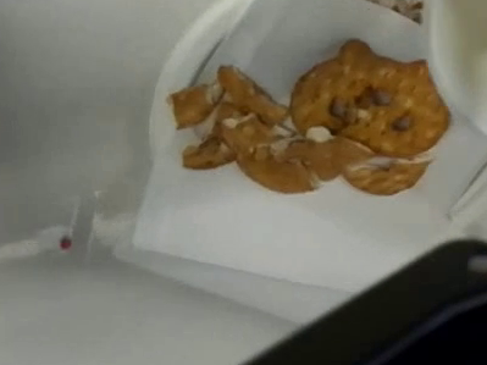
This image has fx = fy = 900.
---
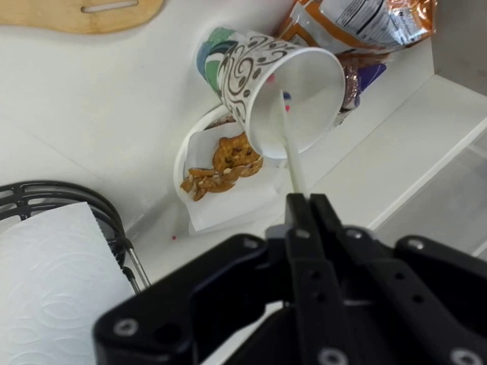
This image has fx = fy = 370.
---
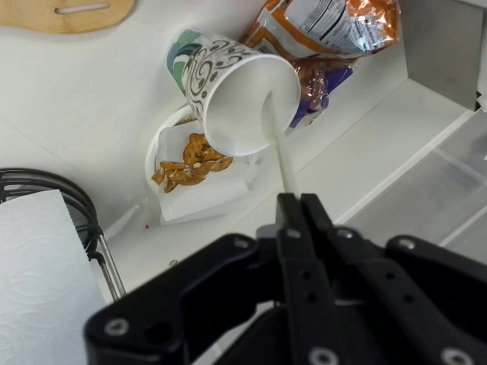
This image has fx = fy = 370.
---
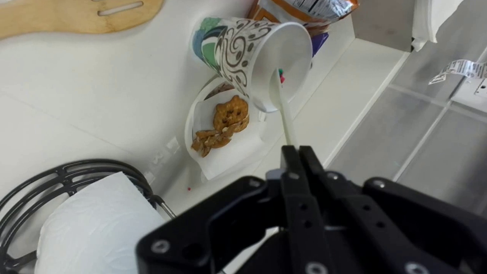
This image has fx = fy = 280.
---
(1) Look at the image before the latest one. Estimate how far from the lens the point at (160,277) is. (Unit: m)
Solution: 0.104 meters.
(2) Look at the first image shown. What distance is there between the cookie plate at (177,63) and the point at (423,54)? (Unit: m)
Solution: 0.086 meters.
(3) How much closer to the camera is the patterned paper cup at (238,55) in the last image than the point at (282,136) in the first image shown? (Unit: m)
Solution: 0.078 meters.
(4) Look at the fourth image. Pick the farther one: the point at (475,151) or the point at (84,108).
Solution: The point at (475,151).
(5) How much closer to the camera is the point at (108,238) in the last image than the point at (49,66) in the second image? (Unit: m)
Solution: 0.039 meters.
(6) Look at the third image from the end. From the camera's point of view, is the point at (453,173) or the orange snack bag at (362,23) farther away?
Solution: The point at (453,173).
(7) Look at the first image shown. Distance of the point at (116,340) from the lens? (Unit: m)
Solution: 0.421 meters.
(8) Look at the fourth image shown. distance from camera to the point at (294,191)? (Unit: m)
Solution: 0.116 meters.
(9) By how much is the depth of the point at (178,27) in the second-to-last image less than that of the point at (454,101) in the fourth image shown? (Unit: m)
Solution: 0.110 meters.
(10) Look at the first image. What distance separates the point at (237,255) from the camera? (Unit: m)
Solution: 0.345 meters.
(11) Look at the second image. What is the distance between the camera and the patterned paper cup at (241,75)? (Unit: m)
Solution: 0.263 meters.
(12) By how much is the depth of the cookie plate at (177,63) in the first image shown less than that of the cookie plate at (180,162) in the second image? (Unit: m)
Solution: 0.058 meters.
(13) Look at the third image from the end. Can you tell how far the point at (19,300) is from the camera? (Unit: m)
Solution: 0.248 meters.
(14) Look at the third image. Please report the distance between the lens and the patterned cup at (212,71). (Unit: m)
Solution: 0.273 meters.
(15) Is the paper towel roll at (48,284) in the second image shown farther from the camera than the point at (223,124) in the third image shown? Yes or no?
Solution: No.
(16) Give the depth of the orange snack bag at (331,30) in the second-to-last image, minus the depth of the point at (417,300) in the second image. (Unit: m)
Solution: 0.257 meters.
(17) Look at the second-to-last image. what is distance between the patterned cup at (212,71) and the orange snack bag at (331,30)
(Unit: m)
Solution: 0.138 meters.
